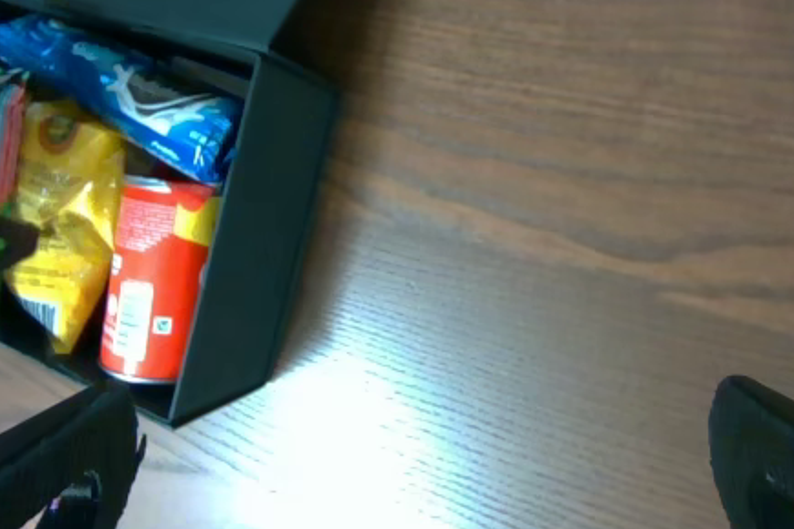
**Question:** Do we move right or left to line up with the blue foil snack packet seen at <161, 108>?
**Answer:** It's left for the blue foil snack packet seen at <161, 108>.

**Question:** Would you say the yellow snack packet seen at <73, 148> is less than 60 cm from the gripper's fingertips?
**Answer:** Yes.

**Question:** Depth of the blue foil snack packet seen at <161, 108> from the viewer in centimetres?
**Answer:** I'd estimate 27.8 cm.

